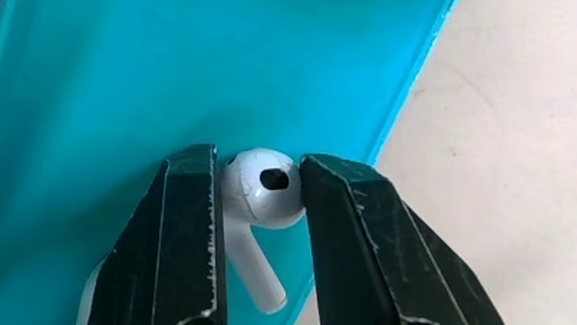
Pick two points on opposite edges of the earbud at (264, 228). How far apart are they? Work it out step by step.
Real size ~ 3.2 cm
Endpoints: (260, 148), (269, 313)
Apparent size = sqrt((269 - 260)**2 + (313 - 148)**2) = 165 px
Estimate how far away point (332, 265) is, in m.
0.08
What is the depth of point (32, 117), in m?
0.09
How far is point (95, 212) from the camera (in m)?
0.10
